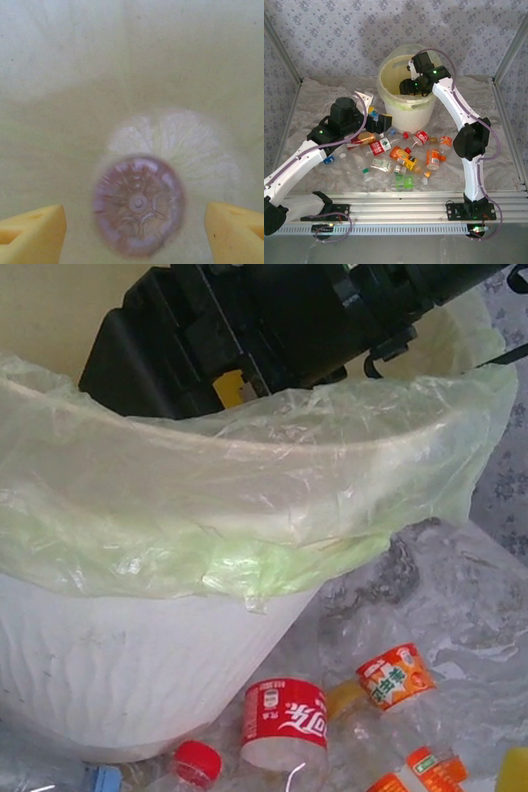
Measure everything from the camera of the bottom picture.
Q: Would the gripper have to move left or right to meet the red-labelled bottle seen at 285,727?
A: Relative to the gripper, the red-labelled bottle seen at 285,727 is on the right.
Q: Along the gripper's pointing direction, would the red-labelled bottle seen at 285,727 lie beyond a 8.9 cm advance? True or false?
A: True
